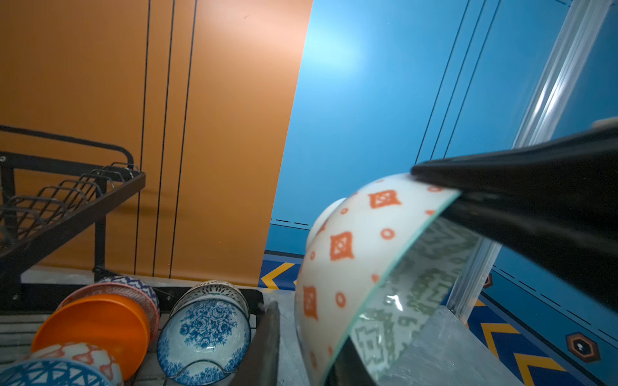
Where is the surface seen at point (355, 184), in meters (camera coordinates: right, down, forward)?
(0.129, -0.011, 0.520)

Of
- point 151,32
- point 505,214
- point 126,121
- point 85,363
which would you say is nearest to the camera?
point 505,214

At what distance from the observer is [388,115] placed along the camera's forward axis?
490 mm

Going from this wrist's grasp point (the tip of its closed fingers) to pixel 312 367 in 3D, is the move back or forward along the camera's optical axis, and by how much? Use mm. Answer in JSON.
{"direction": "back", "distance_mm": 24}

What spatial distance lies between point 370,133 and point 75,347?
21.28 inches

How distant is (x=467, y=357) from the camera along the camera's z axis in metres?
0.465

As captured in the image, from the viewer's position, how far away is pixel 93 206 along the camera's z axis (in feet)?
0.628

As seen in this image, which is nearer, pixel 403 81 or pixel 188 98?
pixel 188 98

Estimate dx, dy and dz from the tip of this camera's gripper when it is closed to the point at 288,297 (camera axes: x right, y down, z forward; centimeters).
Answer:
(-3.0, 18.7, 41.4)

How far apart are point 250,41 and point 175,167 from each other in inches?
10.90

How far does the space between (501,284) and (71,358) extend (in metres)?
0.821

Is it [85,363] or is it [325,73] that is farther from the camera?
[325,73]

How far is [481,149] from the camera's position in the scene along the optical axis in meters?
0.548

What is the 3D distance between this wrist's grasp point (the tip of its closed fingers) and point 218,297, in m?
0.254

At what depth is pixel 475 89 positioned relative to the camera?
1.667 feet

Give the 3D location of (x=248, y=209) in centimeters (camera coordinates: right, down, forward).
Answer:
(-12.1, 4.2, 49.2)

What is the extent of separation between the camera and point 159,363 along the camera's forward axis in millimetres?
275

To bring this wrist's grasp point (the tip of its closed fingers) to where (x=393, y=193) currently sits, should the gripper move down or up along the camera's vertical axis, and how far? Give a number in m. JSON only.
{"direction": "up", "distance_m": 0.050}

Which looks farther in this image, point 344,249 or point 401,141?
point 401,141

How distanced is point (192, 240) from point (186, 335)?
209 millimetres

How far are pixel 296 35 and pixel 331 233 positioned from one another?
17.75 inches

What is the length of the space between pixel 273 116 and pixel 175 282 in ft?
1.325

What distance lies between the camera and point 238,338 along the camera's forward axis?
328 mm

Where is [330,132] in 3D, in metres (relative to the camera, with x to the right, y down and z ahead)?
(0.064, -0.119, 0.479)

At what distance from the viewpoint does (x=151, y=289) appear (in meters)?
0.313

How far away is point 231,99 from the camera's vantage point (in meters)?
0.431

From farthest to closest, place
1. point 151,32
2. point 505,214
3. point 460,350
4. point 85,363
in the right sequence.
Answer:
1. point 460,350
2. point 151,32
3. point 85,363
4. point 505,214
